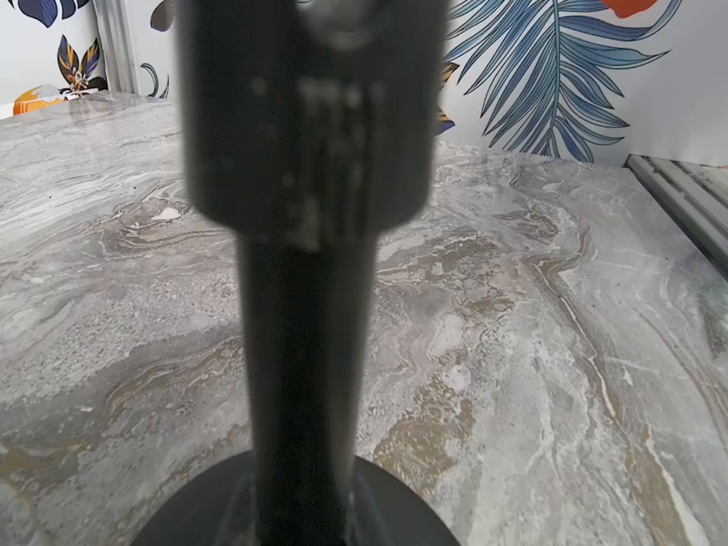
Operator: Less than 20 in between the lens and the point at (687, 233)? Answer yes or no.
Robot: yes
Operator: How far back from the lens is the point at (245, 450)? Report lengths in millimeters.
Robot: 155 mm
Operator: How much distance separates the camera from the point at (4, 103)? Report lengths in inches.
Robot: 18.3 in
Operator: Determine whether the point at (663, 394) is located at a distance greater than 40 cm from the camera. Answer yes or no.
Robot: no
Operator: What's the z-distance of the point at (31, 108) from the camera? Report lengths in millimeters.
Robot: 497 mm
